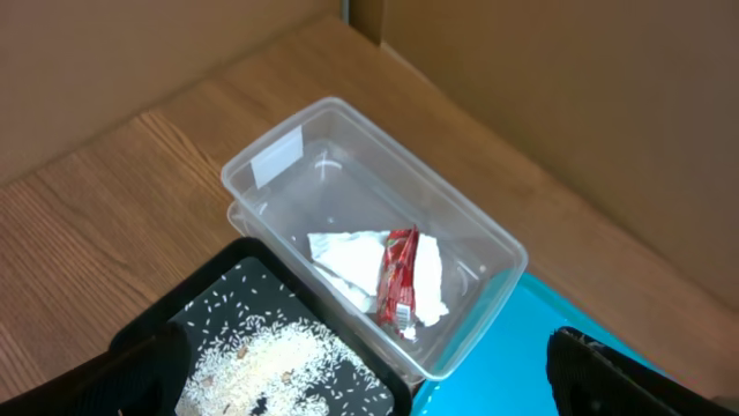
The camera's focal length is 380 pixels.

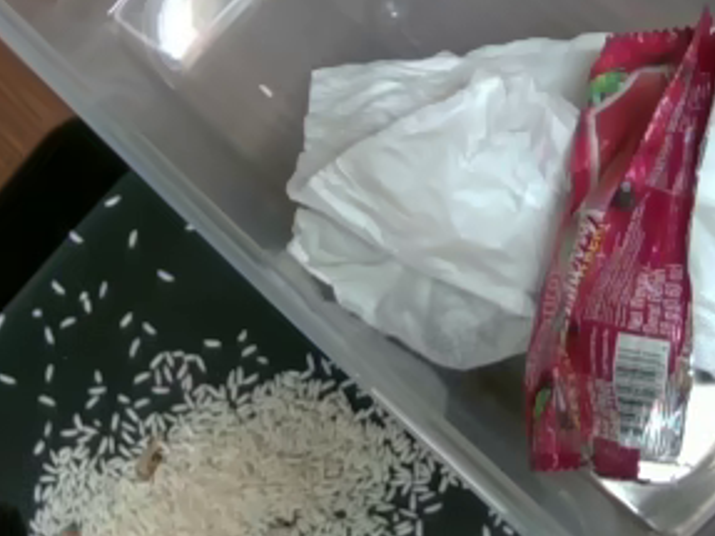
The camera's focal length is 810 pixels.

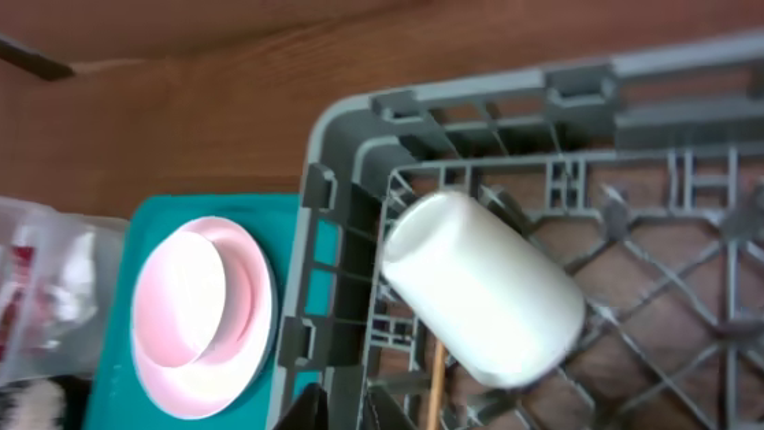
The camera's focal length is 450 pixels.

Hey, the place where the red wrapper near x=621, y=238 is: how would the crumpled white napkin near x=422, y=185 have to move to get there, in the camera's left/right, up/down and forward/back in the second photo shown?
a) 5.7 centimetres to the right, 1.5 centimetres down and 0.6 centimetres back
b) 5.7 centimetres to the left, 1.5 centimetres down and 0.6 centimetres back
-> a
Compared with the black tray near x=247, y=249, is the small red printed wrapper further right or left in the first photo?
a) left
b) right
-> b
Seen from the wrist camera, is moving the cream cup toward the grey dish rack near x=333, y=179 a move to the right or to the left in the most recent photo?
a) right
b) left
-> b
